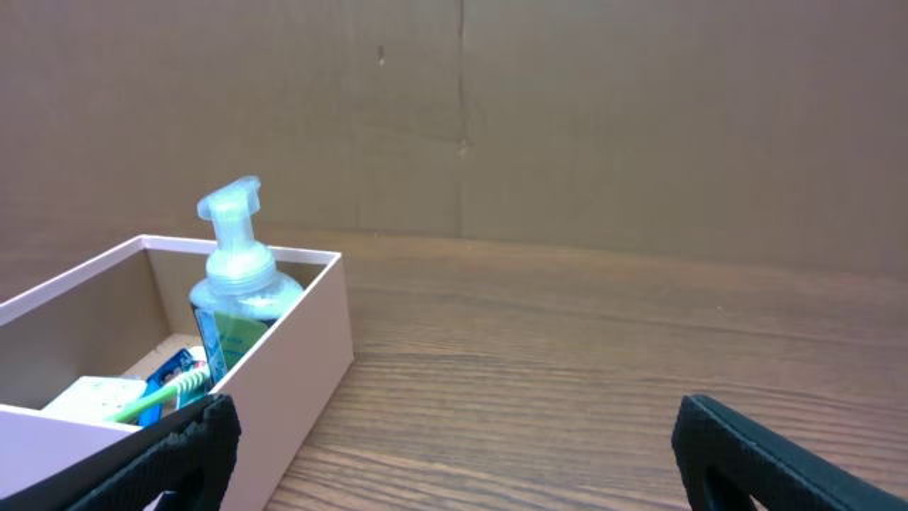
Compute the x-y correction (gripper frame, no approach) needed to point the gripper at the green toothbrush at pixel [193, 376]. left by 183 mm; down by 142 mm
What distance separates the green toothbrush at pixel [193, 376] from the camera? ~323 mm
